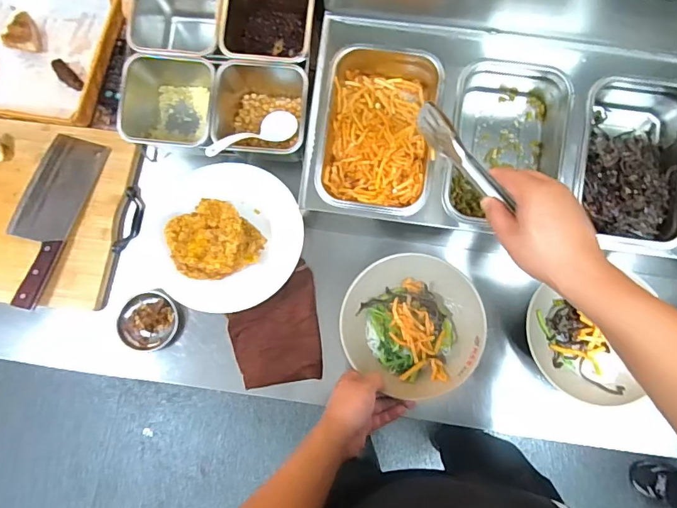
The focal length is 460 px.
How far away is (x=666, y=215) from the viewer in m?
0.647

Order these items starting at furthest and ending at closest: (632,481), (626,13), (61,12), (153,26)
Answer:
(632,481), (61,12), (153,26), (626,13)

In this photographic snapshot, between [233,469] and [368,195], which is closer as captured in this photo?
[368,195]

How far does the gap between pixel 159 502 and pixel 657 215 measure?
1.560 metres

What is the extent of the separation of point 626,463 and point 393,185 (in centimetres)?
141.0

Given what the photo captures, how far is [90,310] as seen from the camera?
760 millimetres

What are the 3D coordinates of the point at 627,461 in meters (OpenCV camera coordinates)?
(0.956, 0.686, 1.446)

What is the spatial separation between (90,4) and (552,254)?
34.74 inches

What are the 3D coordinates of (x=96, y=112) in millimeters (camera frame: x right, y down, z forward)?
(-413, -243, 810)

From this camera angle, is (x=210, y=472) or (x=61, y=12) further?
(x=210, y=472)

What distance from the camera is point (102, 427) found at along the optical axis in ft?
4.963

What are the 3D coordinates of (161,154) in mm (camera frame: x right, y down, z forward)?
(-307, -174, 818)

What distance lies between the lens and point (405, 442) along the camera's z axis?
58.03 inches

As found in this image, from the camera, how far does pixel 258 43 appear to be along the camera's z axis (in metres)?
0.765

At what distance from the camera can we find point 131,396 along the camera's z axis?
153.0 centimetres

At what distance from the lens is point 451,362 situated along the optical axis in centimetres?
68.0

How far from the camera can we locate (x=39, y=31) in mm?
819

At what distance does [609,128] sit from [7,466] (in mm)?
1895

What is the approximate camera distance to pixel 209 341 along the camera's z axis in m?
0.748

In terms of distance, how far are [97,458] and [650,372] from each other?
5.320ft

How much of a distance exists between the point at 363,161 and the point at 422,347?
301mm

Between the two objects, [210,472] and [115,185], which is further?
[210,472]

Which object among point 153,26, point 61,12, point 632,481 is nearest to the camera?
point 153,26
